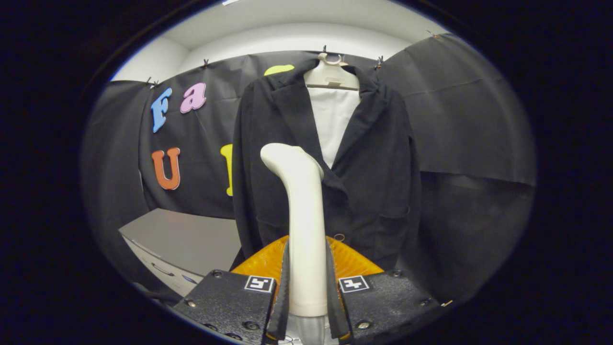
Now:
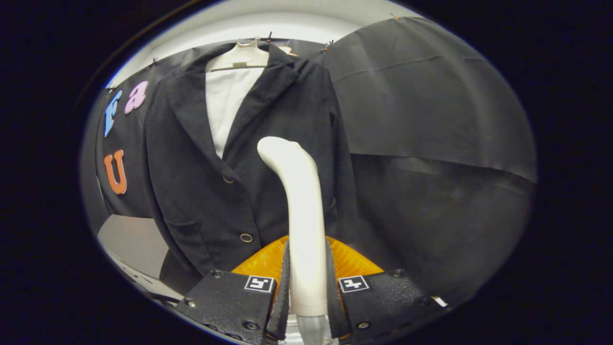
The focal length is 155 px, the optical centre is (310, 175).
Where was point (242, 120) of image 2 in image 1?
[351, 138]
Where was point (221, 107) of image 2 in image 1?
[328, 123]
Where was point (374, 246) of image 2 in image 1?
[419, 257]
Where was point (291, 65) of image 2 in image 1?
[378, 91]
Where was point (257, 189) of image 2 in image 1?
[358, 197]
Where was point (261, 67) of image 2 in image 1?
[355, 90]
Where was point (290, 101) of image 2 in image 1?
[383, 125]
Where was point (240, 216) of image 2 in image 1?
[340, 218]
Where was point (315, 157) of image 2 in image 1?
[400, 173]
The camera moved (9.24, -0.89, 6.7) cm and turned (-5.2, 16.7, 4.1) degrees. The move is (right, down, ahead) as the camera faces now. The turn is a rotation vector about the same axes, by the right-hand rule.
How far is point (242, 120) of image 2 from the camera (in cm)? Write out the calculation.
Match in image 1: (351, 138)
Lens distortion: too large to triangulate
Depth ~ 20.1 cm
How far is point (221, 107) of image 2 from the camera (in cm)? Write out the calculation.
Match in image 1: (328, 123)
Lens distortion: too large to triangulate
Depth ~ 19.7 cm
